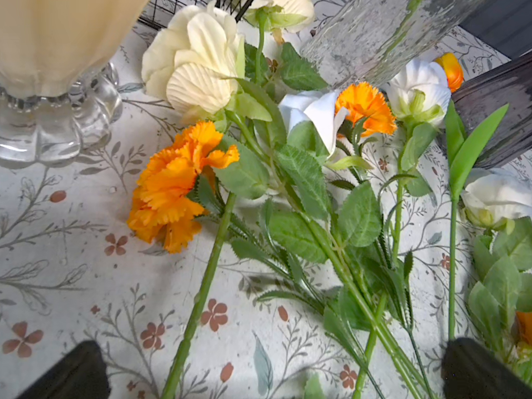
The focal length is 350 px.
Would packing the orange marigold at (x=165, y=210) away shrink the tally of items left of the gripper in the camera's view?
Yes

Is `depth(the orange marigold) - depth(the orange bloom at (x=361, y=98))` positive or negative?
Negative

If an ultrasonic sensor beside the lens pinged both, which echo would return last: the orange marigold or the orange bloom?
The orange bloom

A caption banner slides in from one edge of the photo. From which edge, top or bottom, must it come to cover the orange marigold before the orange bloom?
Bottom

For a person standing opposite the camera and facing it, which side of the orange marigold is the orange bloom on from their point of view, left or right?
Left

